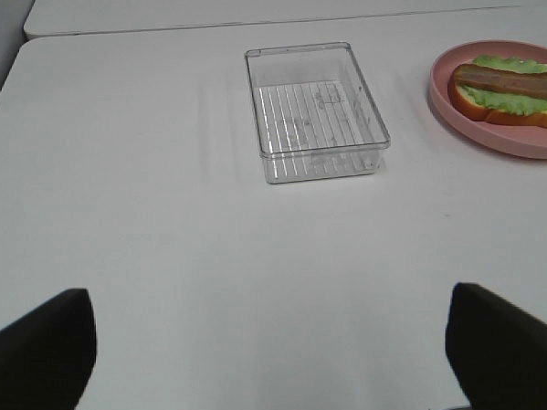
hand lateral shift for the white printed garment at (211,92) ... Not in this picture.
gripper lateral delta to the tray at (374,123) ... Right by 12.0 centimetres.
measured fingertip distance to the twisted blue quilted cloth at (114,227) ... Not in frame.
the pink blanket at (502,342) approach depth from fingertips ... Not found.
